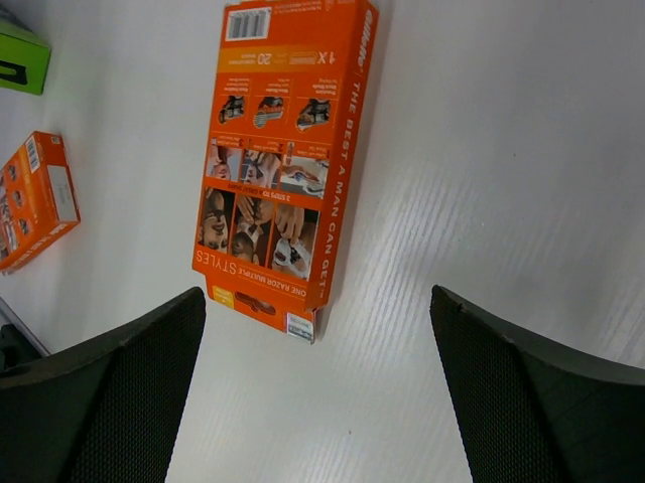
point x=487, y=118 to point x=596, y=93 straight line (centimetres): 4.4
camera proximity point x=487, y=118 vs point x=176, y=147: point x=487, y=118
point x=355, y=266 distance to camera (centimetres): 23.1
camera-nearest of point x=596, y=93 and point x=140, y=339: point x=140, y=339
spatial distance point x=616, y=369 to point x=355, y=266 (centimetres): 16.2
point x=610, y=177 z distance from camera (centimetres): 16.4
depth at point x=616, y=369 (centimetres): 7.3
point x=610, y=177 to point x=176, y=147 straight line (centimetres): 28.3
